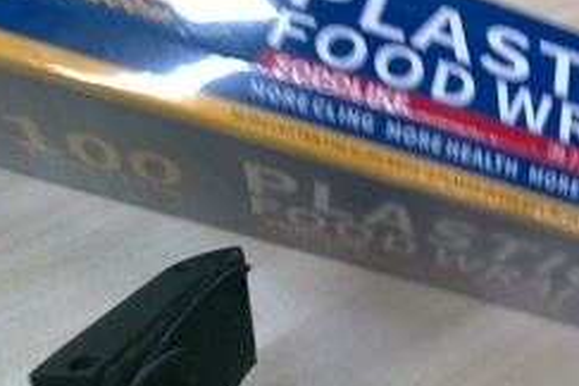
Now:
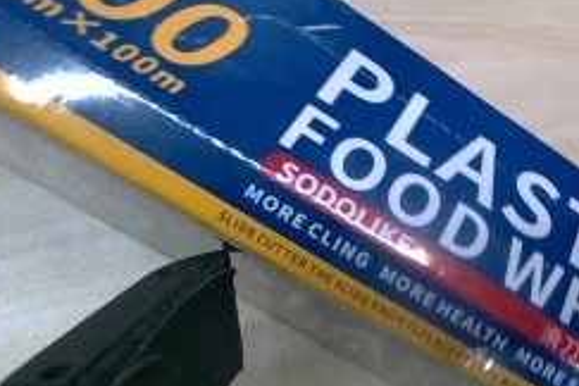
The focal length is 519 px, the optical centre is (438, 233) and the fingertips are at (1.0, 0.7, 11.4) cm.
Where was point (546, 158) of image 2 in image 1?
[511, 12]
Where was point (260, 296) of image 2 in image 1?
[291, 221]
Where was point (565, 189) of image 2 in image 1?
[533, 33]
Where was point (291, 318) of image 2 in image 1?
[324, 239]
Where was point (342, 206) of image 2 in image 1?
[337, 81]
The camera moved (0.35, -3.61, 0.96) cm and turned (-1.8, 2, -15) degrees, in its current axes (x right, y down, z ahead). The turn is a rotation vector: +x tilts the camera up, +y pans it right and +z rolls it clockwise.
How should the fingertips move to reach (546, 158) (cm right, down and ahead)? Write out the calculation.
In image 1: (511, 12)
Lens distortion: small
With the camera's turn undone = (511, 12) rotated by (1.8, -2, 15) degrees = (551, 19)
Parallax in y = 19 - 158 = -139 px
Pixels from centre = 19 - 233 = -214 px
Depth = (focal length × move down - pixels from centre × move ahead) / parallax = (519 × (-3.61) - (-214) × 0.96) / (-139) = (-1873.59 - (-205.44)) / (-139) = -1668.15 / (-139) = 12.0 cm
Right of the camera = (x - centre x) × depth / focal length = (546 - 438) × 12.0 / 519 = 2.5 cm
Down from the camera = (y - centre y) × depth / focal length = (158 - 233) × 12.0 / 519 = -1.7 cm
From the fingertips = (right, down, depth) - fingertips = (2.5, -1.7, 12.0) - (1.0, 0.7, 11.4) = (1.5, -2.4, 0.6) cm
Between the fingers? no
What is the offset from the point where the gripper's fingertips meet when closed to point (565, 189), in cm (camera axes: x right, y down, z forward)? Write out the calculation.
In image 1: (533, 33)
Lens distortion: small
With the camera's turn undone = (533, 33) rotated by (1.8, -2, 15) degrees = (566, 45)
Parallax in y = 45 - 189 = -144 px
Pixels from centre = 45 - 233 = -188 px
Depth = (focal length × move down - pixels from centre × move ahead) / parallax = (519 × (-3.61) - (-188) × 0.96) / (-144) = (-1873.59 - (-180.48)) / (-144) = -1693.11 / (-144) = 11.8 cm
Right of the camera = (x - centre x) × depth / focal length = (565 - 438) × 11.8 / 519 = 2.9 cm
Down from the camera = (y - centre y) × depth / focal length = (189 - 233) × 11.8 / 519 = -1.0 cm
From the fingertips = (right, down, depth) - fingertips = (2.9, -1.0, 11.8) - (1.0, 0.7, 11.4) = (1.9, -1.7, 0.4) cm
Between the fingers? maybe
